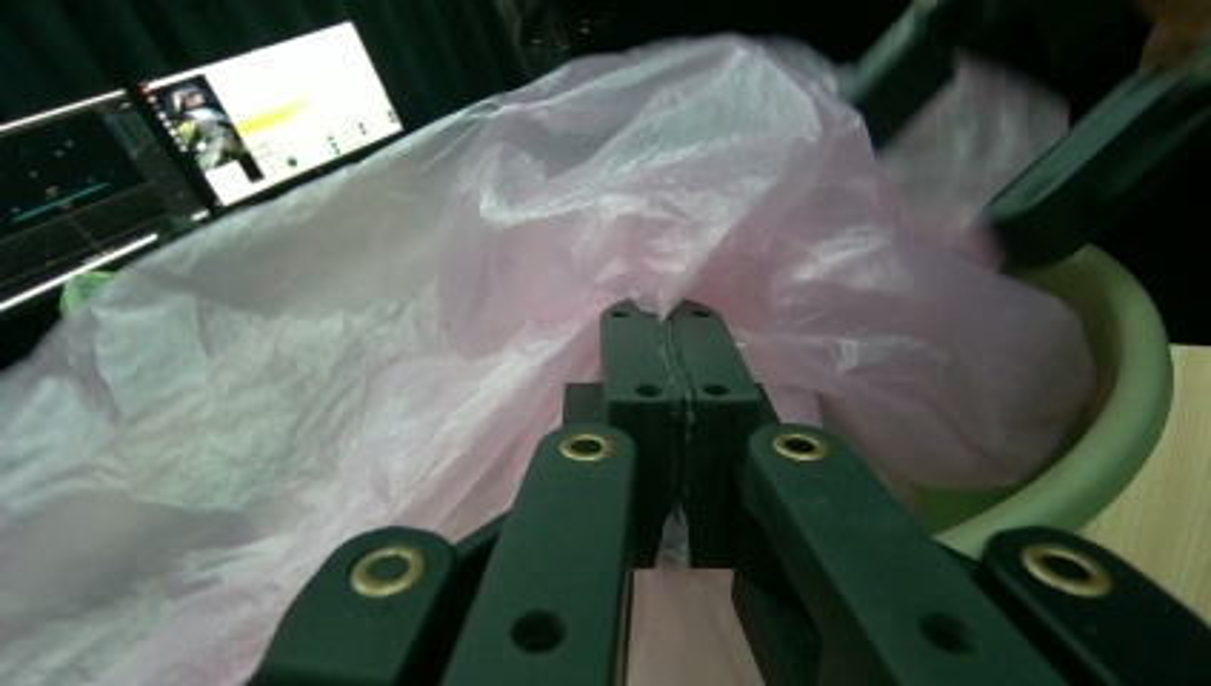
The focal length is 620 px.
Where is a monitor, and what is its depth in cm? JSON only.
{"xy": [269, 112], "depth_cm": 170.9}
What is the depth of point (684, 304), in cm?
11.7
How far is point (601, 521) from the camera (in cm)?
6.2
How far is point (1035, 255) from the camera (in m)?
0.12
